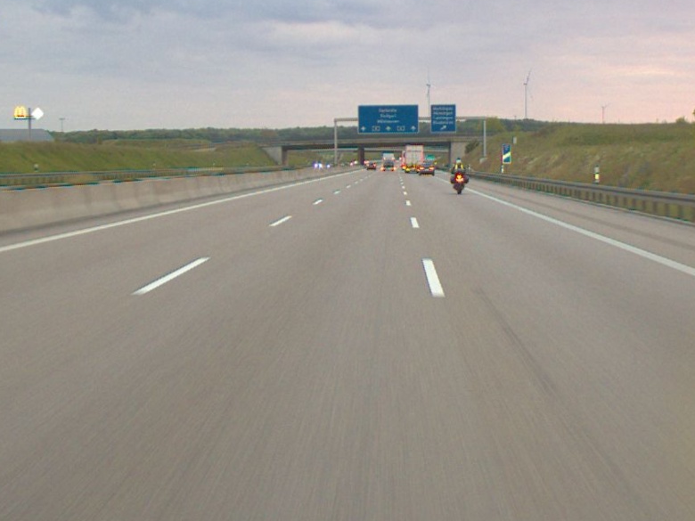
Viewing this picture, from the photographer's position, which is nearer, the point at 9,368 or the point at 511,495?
the point at 511,495

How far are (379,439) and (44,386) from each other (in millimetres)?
2928

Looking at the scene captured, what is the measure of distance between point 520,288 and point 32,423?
10.0 meters

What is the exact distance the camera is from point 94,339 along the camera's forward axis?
1261cm

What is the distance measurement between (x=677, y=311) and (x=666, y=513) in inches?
355

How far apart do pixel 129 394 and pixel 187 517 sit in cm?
346

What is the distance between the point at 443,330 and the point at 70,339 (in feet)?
10.9

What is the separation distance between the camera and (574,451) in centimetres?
777

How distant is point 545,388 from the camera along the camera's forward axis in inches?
390

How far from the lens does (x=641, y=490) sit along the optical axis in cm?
686

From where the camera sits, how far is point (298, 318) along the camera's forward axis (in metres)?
14.4

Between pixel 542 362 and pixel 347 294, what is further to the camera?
pixel 347 294

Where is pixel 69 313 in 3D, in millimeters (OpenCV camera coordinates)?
(-2790, 495, 14729)

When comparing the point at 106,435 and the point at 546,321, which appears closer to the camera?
the point at 106,435

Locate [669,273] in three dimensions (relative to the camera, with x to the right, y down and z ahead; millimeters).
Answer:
(4576, 186, 20302)

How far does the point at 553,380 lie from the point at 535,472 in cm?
310

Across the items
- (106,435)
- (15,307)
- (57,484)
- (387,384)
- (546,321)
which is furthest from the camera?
(15,307)

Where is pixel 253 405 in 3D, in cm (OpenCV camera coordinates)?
(-59, 87, 921)

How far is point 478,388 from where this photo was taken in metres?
9.89

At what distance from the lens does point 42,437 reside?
822cm

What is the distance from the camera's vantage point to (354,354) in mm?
11641

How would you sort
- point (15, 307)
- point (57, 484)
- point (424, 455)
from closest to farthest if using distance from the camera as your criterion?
1. point (57, 484)
2. point (424, 455)
3. point (15, 307)

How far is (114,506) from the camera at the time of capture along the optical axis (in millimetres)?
6608
